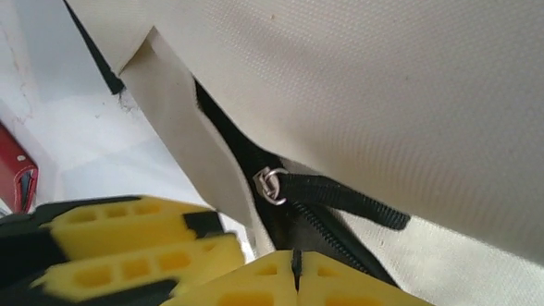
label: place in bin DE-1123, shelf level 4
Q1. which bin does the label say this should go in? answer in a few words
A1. bin DE-1123

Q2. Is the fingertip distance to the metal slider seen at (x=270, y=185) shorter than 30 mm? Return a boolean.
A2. False

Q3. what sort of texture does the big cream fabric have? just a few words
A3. a fine woven texture

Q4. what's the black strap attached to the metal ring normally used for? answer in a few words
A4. pulling the zipper open or closed

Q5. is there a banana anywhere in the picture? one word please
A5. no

